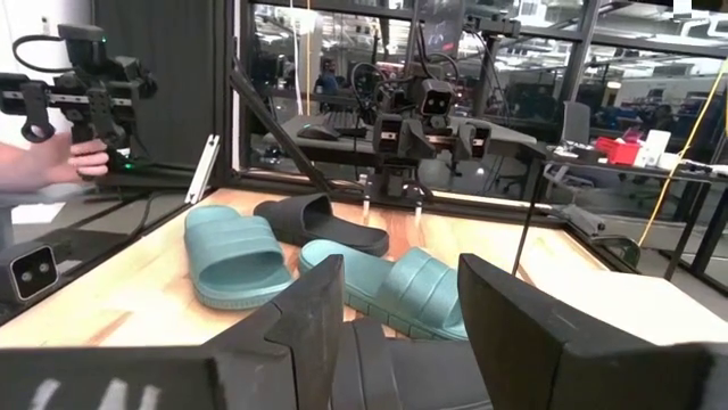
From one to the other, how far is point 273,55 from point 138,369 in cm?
384.0

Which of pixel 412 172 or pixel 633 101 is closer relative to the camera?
pixel 412 172

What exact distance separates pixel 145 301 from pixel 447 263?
39.3cm

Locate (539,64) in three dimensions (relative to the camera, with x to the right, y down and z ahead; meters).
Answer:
(1.558, -1.308, 3.420)

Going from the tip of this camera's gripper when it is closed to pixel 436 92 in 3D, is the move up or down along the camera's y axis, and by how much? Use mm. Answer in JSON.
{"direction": "up", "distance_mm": 196}

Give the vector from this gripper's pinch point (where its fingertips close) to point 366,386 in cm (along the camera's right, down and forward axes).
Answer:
(-1.4, 10.7, 14.8)

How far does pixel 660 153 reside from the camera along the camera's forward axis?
7.807ft

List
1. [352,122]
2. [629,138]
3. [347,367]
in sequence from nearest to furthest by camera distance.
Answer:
[347,367] → [352,122] → [629,138]

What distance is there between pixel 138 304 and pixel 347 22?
3493 millimetres

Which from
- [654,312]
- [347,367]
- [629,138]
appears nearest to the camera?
[347,367]

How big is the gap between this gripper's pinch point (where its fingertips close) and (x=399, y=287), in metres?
0.275

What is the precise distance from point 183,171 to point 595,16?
3.885 metres

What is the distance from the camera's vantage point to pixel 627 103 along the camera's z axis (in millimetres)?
3530

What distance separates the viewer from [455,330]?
1.193ft

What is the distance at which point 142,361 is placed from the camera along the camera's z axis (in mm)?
36

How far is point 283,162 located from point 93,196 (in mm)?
413

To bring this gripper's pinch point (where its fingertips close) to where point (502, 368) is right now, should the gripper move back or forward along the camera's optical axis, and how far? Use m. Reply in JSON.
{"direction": "back", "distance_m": 0.029}

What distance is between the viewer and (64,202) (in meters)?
0.597

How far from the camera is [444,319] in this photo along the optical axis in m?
0.360

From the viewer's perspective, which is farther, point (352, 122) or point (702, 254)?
point (702, 254)

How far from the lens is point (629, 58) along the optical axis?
343.7cm

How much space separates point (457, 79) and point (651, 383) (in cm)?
63.1

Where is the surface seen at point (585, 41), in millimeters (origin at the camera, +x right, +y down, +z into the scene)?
(1961, -1506, 3378)

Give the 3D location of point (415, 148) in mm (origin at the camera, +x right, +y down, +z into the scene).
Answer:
(71, -91, 596)

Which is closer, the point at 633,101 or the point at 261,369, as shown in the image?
the point at 261,369

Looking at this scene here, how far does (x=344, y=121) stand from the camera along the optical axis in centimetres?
126.2

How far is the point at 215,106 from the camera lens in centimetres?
72.1
